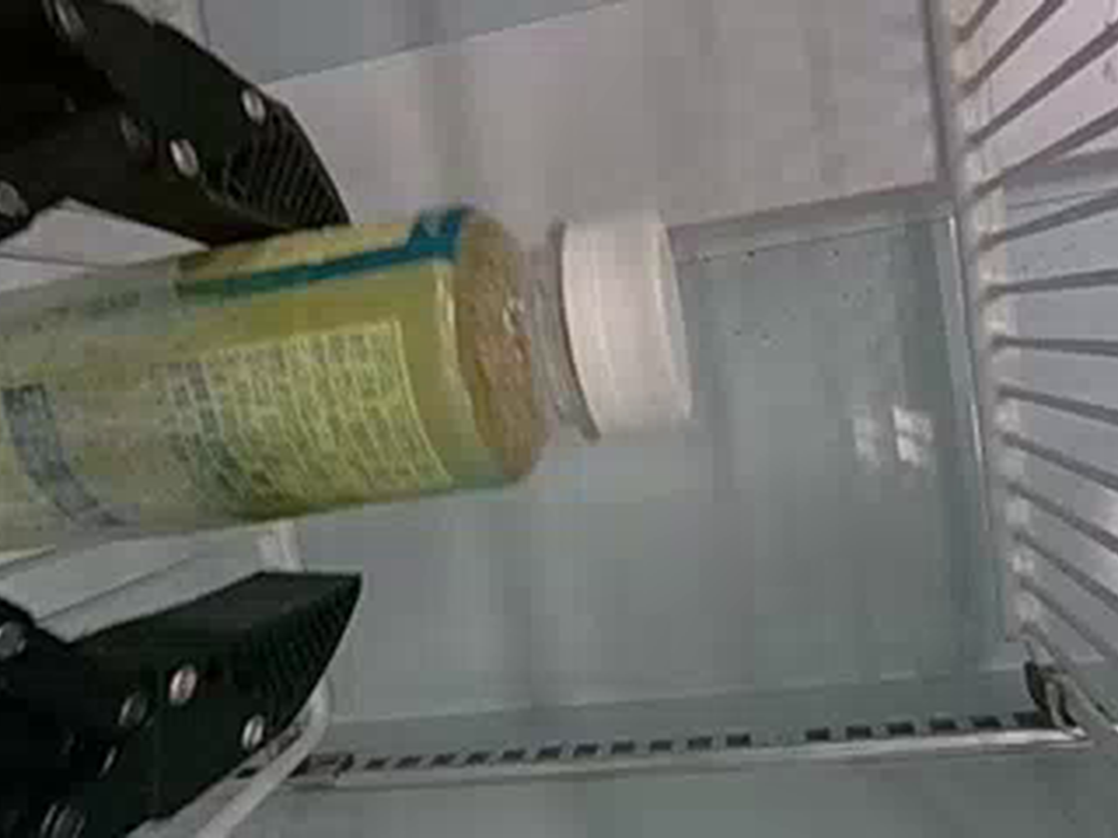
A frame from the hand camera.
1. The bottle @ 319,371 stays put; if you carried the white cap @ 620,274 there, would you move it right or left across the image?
Left.
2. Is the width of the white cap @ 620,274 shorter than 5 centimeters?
Yes.
